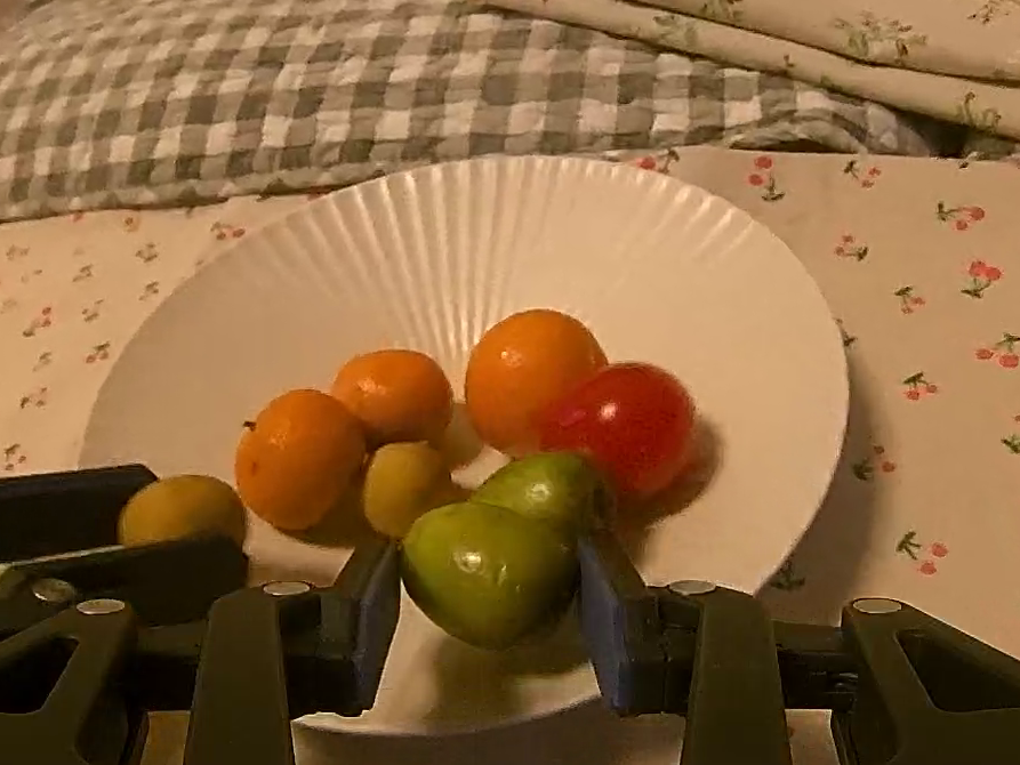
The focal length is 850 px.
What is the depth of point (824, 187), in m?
0.299
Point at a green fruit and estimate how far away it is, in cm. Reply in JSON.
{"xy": [488, 574], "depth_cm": 13.1}
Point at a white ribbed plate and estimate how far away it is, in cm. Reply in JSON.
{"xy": [488, 232], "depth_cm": 29.9}
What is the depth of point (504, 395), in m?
0.224
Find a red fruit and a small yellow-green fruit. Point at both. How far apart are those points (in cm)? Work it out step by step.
Red fruit: pixel (619, 426), depth ≈ 20.0 cm
Small yellow-green fruit: pixel (408, 483), depth ≈ 21.6 cm
Offset in the image plane ≈ 5.4 cm
Depth offset = 21.6 − 20.0 = 1.6 cm
Distance = √(offset in the image plane² + depth offset²) = √(5.4² + 1.6²) = 5.6 cm
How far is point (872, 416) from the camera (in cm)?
23.4
